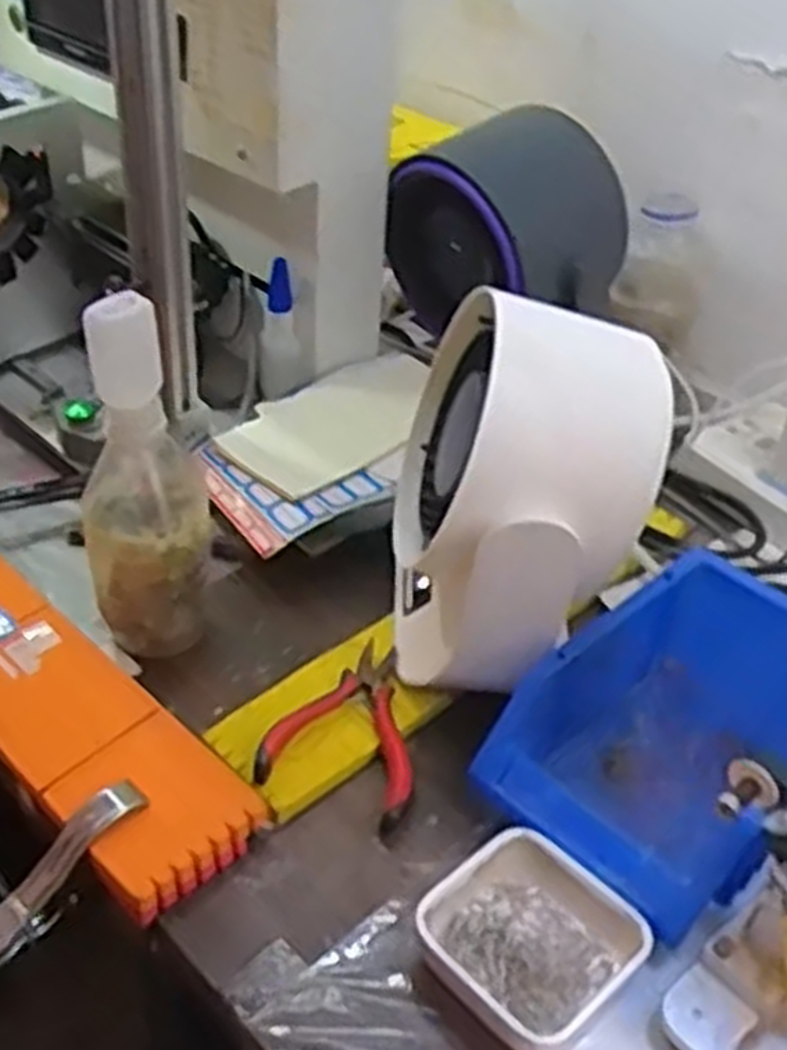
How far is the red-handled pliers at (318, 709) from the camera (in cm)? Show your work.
Opposite edges: (388, 653), (388, 836)
Actual size parallel to the image plane ≈ 10.0 cm
Apparent size = 836 − 653 = 183 px
Focal length ≈ 1110 px
Depth = focal length × actual size / apparent size = 1110 × 10.0 / 183 = 60.7 cm
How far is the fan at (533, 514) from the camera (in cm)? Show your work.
Opposite edges: (571, 310), (463, 689)
Actual size parallel to the image plane ≈ 21.4 cm
Apparent size = √((571 − 463)² + (689 − 310)²) = 394 px
Depth = focal length × actual size / apparent size = 1110 × 21.4 / 394 = 60.3 cm
